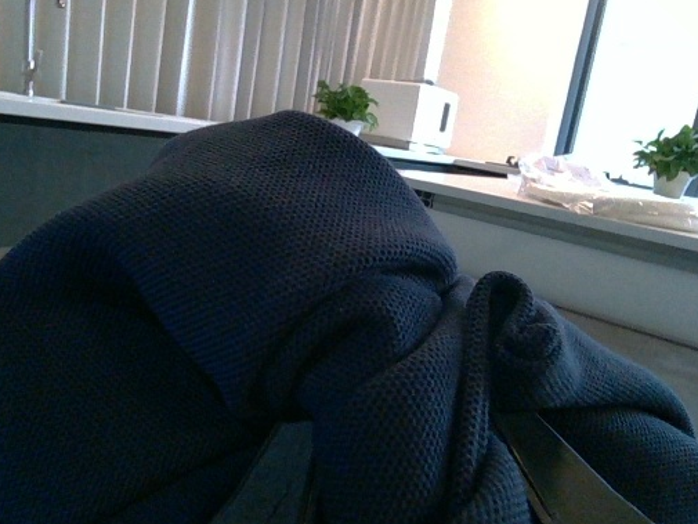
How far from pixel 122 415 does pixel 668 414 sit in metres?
0.095

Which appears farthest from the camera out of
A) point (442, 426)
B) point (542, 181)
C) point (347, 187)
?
point (542, 181)

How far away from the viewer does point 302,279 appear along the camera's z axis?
7.6cm

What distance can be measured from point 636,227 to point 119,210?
720 mm

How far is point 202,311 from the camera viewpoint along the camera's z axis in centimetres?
7.9

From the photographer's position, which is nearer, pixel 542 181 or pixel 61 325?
pixel 61 325

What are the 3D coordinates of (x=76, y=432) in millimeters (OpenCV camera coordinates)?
(-42, 26, 85)

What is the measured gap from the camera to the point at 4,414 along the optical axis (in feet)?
0.278

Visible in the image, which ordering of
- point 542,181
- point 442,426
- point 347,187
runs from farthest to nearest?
point 542,181, point 347,187, point 442,426

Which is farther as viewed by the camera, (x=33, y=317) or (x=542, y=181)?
(x=542, y=181)

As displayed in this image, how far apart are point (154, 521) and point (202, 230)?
0.044 metres

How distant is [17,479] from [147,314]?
0.032 m

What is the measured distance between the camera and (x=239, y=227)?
0.080 metres

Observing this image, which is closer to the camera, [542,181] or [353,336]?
[353,336]

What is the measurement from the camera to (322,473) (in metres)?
0.069

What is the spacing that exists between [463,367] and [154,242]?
1.90 inches

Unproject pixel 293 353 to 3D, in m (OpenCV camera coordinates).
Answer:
(-0.008, 0.012, 0.075)

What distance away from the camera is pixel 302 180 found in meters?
0.087

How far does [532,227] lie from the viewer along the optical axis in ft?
2.552

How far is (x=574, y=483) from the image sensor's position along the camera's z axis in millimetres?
67

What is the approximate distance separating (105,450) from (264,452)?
0.030 metres

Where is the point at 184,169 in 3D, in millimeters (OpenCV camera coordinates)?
(-26, -15, 87)

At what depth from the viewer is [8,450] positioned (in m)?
0.084
